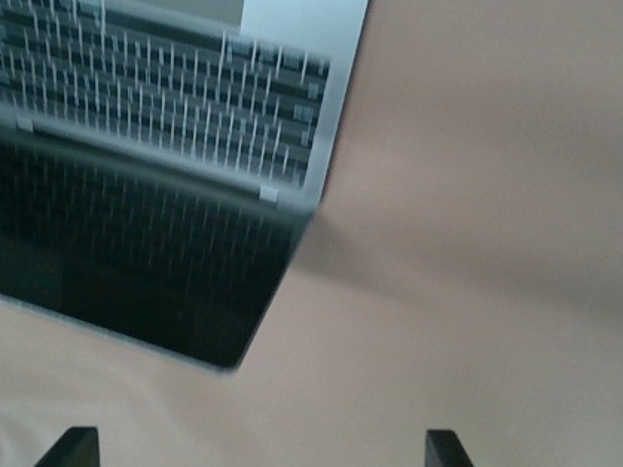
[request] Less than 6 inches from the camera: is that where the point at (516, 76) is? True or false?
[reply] False.
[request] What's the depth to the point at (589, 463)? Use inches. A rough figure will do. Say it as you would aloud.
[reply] Twenty-one inches.
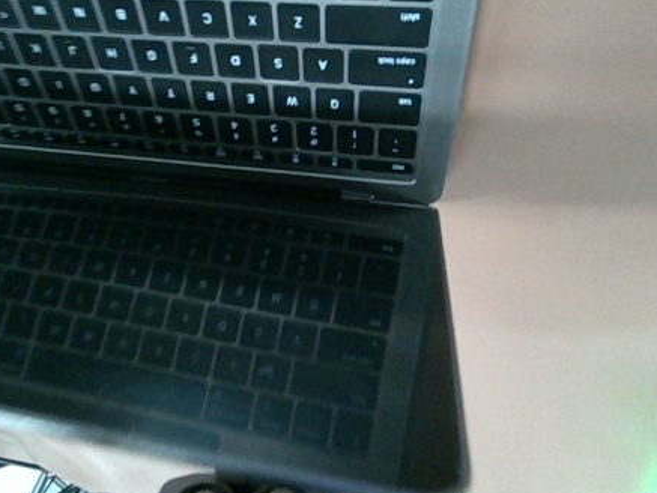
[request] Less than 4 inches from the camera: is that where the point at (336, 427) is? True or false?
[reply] False.
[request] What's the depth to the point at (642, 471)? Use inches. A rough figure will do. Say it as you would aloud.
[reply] Eighteen inches.
